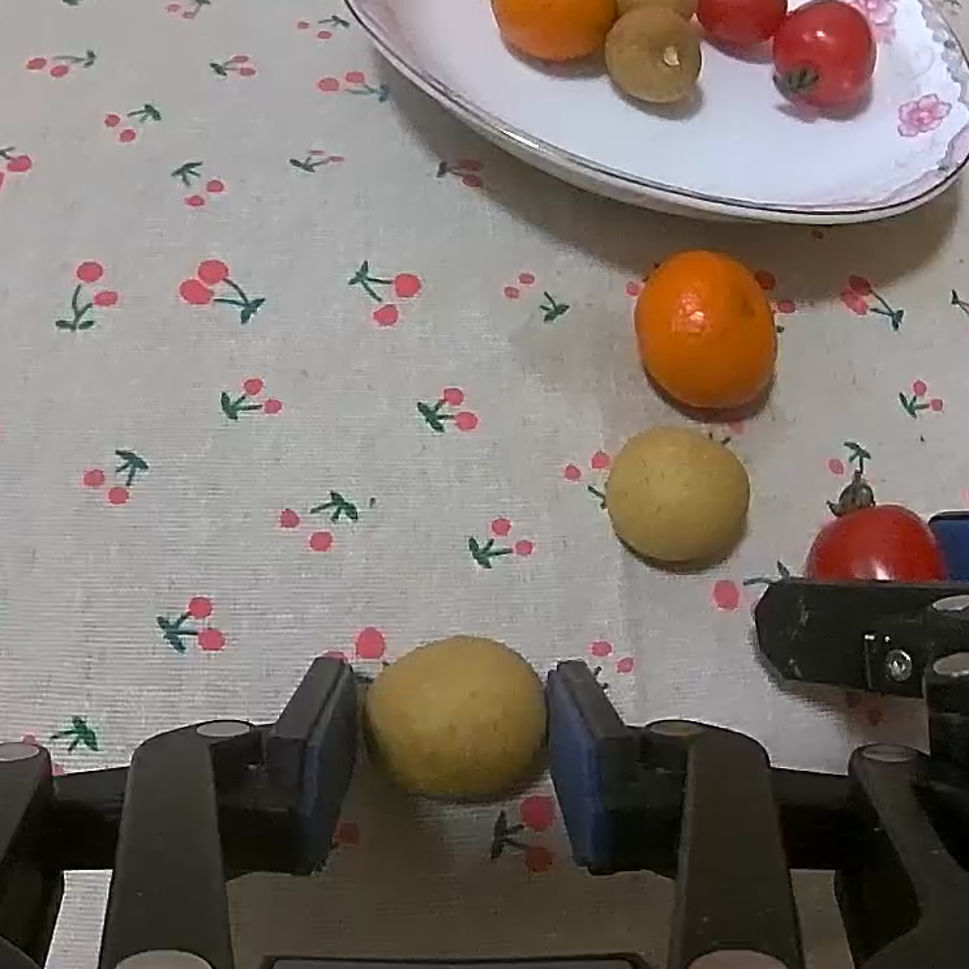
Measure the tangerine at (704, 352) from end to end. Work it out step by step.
Actual size ≈ 3.4 cm
Opposite edges: (704, 251), (704, 410)
Size in the image = 410 − 251 = 159 px
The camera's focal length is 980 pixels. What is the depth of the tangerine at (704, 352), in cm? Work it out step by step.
Depth = focal length × actual size ÷ size in the image = 980 × 3.4 ÷ 159 = 21.0 cm
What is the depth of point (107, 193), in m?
0.216
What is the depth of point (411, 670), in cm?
15.0
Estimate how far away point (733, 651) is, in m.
0.188
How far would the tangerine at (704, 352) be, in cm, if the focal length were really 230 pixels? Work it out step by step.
Depth = focal length × actual size ÷ size in the image = 230 × 3.4 ÷ 159 = 4.9 cm
